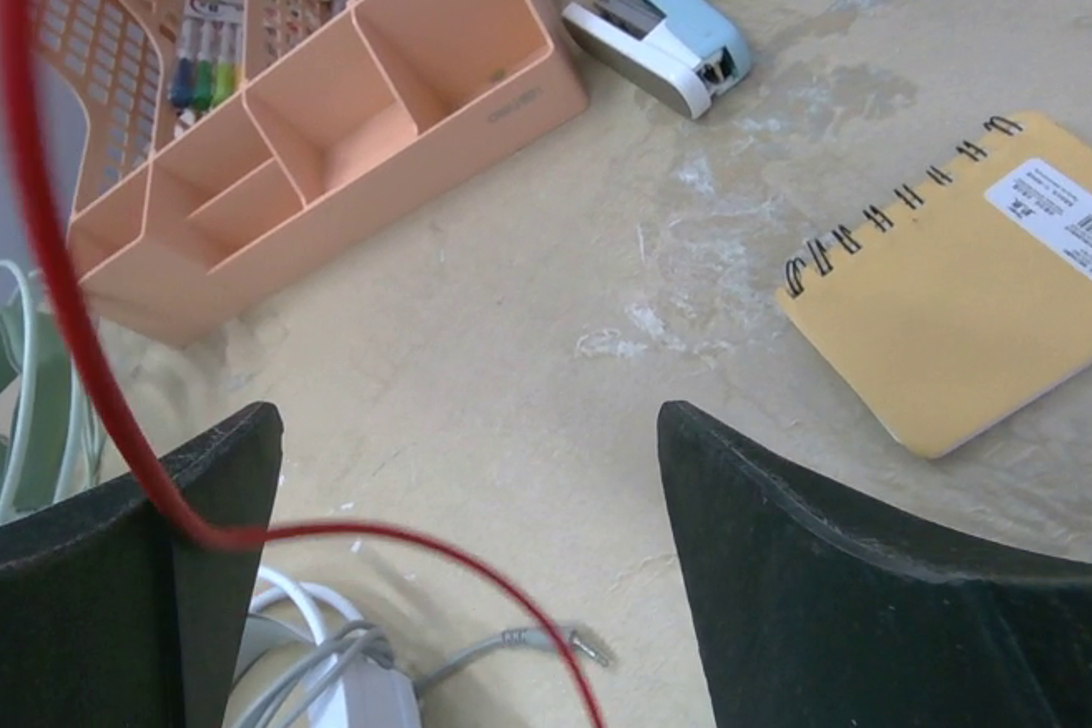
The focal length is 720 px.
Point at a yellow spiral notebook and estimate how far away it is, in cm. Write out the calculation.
Location: (993, 280)
Edges: (924, 179), (1061, 381)
Size in the image = √((1061 − 924)² + (381 − 179)²) = 244 px
Actual size ≈ 8.3 cm
Depth = focal length × actual size / size in the image = 720 × 8.3 / 244 = 24.5 cm
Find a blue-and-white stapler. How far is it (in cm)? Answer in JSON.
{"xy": [650, 30], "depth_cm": 34.7}
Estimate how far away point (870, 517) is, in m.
0.086
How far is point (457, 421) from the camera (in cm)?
34.5
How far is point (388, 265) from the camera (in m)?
0.417
